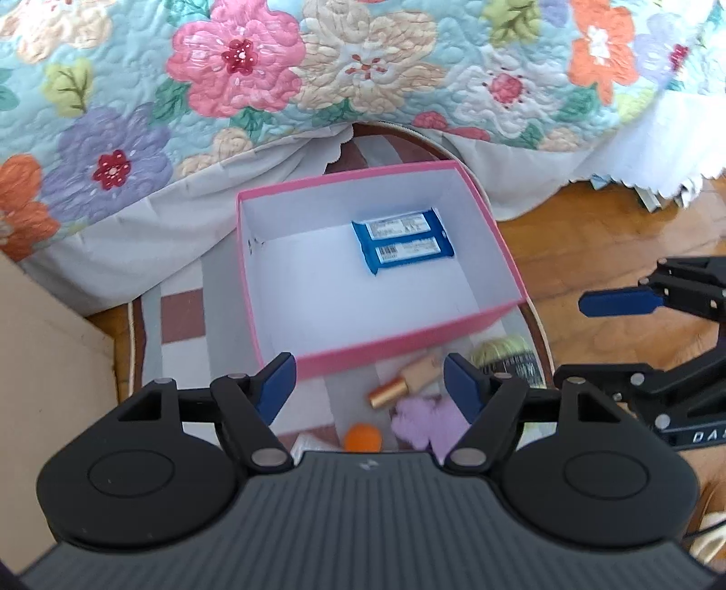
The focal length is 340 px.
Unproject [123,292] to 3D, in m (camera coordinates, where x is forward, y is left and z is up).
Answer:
(0.377, 0.332, -0.016)

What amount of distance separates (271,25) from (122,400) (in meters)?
0.470

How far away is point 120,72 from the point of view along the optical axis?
0.225m

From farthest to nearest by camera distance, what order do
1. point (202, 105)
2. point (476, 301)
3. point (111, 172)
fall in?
point (476, 301) → point (202, 105) → point (111, 172)

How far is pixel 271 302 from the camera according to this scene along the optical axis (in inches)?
16.71

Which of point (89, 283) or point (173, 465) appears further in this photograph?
point (89, 283)

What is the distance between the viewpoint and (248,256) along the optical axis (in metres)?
0.378

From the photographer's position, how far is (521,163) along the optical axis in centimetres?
42.6

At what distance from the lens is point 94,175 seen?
0.266 m

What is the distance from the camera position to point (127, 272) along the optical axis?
364 millimetres

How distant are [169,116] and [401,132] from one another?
294mm

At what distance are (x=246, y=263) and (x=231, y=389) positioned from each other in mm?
275

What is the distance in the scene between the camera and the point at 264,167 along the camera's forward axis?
434 millimetres

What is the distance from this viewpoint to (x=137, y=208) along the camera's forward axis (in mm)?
335

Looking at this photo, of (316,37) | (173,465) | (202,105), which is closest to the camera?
(173,465)

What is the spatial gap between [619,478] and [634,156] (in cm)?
71.7

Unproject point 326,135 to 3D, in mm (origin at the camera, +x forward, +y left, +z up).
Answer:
(421, 53, 192)

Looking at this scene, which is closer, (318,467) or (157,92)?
(318,467)

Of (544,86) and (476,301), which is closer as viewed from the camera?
(544,86)

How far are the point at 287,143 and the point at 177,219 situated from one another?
175 millimetres

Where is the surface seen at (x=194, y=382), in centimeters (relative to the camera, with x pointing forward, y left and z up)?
(36.7, 21.3, -12.6)

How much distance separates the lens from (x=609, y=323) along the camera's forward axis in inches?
18.79

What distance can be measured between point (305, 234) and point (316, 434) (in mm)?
270
